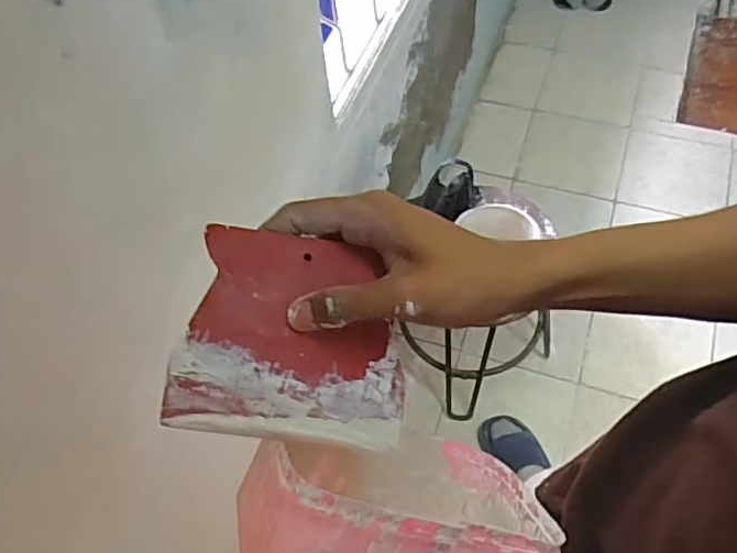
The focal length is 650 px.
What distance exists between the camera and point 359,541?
0.331 m

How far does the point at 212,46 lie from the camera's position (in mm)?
638

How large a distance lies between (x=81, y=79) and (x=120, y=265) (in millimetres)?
187

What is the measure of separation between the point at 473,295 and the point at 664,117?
2.012 meters

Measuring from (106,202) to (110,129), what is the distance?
0.074 meters

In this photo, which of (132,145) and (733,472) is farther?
(132,145)

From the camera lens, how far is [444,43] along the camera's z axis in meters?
1.593

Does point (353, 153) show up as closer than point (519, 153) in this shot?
Yes

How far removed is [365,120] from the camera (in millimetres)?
1197

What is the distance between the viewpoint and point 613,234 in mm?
365

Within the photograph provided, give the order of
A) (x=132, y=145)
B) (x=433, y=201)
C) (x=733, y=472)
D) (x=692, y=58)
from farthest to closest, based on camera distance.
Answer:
1. (x=692, y=58)
2. (x=433, y=201)
3. (x=132, y=145)
4. (x=733, y=472)

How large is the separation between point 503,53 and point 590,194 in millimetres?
617

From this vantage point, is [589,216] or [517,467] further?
[589,216]

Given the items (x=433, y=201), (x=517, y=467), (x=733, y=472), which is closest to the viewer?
(x=733, y=472)

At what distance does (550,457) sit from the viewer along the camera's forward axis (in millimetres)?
1475

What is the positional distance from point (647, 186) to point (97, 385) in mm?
1706

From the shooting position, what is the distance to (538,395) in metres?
1.557

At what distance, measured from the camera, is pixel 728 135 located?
1.959 m

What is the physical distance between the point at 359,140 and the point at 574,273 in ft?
2.940

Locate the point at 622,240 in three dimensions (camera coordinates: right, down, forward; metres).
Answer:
(0.142, -0.020, 0.362)

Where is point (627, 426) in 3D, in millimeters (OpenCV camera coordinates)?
(175, 101, 435)

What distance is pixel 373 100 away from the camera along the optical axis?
3.968 ft

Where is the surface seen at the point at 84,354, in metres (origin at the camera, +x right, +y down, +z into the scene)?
(-0.279, 0.077, 0.639)
